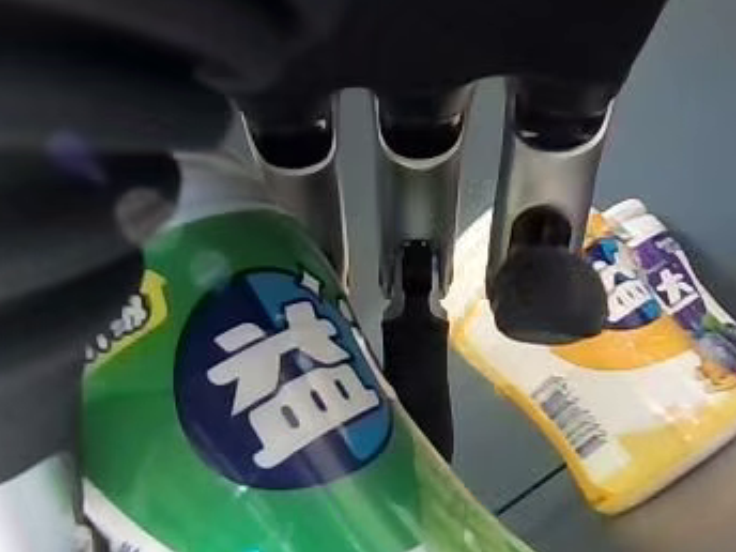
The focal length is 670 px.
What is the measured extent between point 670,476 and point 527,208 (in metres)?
0.114

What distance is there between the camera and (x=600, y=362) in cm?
21.7

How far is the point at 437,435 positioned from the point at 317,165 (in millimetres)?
66

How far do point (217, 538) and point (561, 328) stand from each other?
0.233ft

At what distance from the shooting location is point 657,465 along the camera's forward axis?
199 mm

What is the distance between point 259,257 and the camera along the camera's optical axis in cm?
10.0

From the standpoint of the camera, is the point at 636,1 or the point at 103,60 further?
the point at 636,1

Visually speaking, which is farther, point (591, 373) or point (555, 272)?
point (591, 373)

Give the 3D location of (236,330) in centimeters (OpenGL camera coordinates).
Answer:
(-1.8, -0.8, -9.2)

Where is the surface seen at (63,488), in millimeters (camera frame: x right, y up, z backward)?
(-37, -26, -78)

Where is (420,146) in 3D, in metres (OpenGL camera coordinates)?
(0.009, 0.023, -0.128)

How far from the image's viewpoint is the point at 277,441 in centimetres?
8.6

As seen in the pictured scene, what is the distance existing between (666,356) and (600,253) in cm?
4.1

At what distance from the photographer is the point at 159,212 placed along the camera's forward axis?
2.57 inches

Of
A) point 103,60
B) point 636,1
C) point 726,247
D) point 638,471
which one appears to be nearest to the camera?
point 103,60

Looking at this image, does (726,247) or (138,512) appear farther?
(726,247)

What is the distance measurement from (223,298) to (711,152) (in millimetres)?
257

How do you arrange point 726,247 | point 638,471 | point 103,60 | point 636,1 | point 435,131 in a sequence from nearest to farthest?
point 103,60 < point 636,1 < point 435,131 < point 638,471 < point 726,247

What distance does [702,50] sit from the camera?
288 millimetres

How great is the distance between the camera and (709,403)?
20.4cm

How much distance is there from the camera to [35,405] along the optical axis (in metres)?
0.066

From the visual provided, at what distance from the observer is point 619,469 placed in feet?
0.669

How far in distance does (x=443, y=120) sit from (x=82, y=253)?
7.8cm
